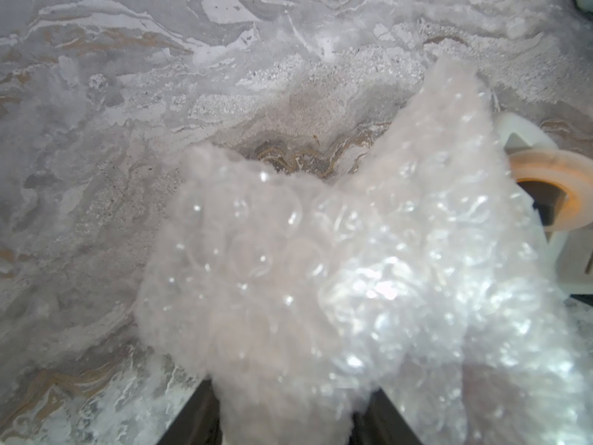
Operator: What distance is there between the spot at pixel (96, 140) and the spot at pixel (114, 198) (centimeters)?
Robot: About 3.1 cm apart.
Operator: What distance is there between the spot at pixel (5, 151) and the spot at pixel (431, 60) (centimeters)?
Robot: About 26.5 cm apart.
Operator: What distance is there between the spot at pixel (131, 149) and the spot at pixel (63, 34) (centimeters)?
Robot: About 7.0 cm apart.
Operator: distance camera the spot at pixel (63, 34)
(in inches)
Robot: It's roughly 5.3 in from the lens.
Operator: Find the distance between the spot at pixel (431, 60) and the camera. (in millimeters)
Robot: Close to 188 mm.
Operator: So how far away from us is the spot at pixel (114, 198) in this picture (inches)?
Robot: Roughly 5.2 in from the viewpoint.
